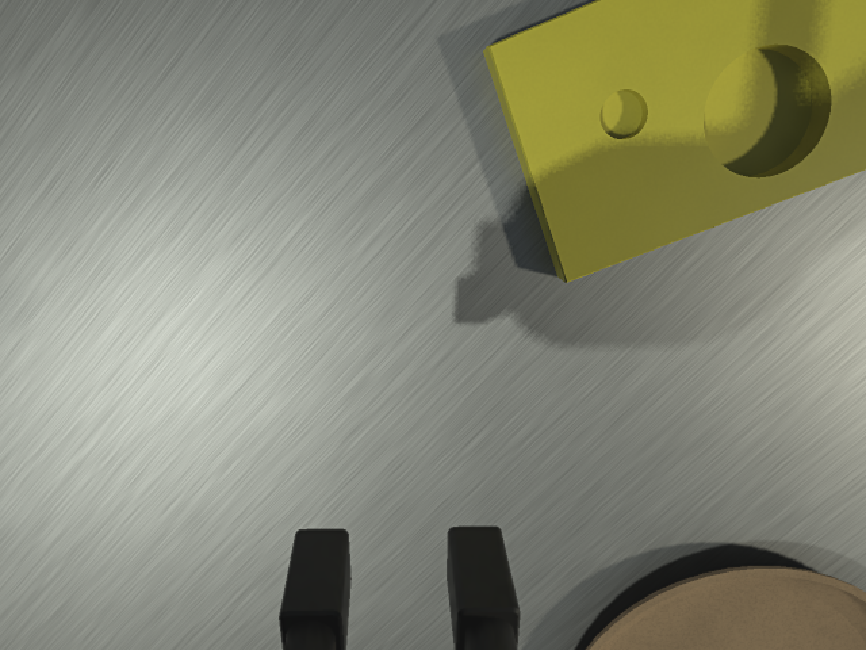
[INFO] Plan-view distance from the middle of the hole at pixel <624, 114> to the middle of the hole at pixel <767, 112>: 0.040 metres
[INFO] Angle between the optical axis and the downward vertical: 16 degrees
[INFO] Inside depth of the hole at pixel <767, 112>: 0.008 metres
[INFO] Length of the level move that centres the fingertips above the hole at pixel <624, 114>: 0.106 metres
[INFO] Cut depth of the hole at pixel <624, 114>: 0.004 metres
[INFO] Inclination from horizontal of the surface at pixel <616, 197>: 0 degrees
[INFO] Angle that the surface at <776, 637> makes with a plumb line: 90 degrees
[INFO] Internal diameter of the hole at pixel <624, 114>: 0.013 metres
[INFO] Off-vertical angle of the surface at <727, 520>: 90 degrees
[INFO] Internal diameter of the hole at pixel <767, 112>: 0.035 metres
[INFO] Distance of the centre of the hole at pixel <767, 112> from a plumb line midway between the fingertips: 0.134 metres
